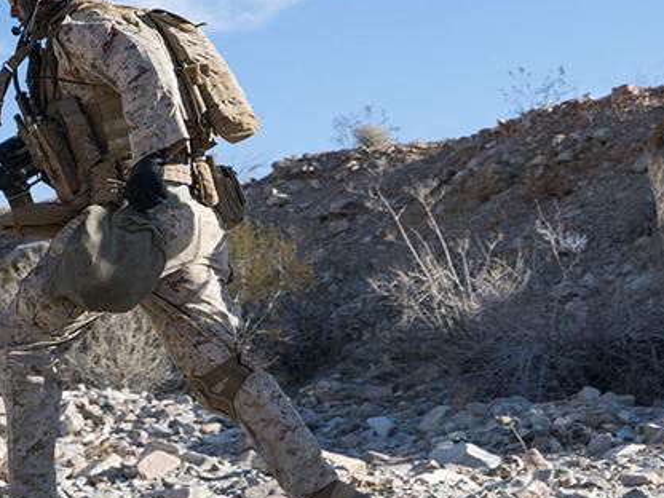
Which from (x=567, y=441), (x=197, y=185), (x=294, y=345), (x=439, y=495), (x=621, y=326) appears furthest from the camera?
(x=294, y=345)

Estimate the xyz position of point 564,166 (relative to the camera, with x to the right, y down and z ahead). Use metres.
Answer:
(2.39, -0.85, 14.66)

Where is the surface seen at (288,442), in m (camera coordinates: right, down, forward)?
(-0.13, 0.56, 4.18)

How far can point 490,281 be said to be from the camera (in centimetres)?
963

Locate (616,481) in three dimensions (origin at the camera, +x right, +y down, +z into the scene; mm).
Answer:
(1136, 929, 5639)

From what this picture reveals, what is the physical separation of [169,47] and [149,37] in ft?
0.33

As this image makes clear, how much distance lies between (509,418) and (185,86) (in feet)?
12.5

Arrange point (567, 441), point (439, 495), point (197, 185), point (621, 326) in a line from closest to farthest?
point (197, 185) → point (439, 495) → point (567, 441) → point (621, 326)

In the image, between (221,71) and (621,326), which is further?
(621,326)

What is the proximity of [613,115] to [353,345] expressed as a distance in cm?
564

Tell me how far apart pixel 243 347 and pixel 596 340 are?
4905 millimetres

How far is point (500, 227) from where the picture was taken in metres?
14.2

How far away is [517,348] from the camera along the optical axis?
8.85 meters

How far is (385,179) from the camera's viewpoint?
1653 centimetres

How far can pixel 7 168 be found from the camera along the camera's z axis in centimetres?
473

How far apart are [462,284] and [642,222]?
2.78 metres

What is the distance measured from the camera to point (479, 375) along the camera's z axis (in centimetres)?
898

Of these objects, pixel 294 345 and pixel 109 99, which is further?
pixel 294 345

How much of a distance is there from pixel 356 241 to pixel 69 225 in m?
11.1

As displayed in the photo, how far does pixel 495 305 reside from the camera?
9.29 meters

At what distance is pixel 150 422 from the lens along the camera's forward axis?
8.35 meters

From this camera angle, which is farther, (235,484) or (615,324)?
(615,324)

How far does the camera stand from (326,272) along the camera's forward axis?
13817mm
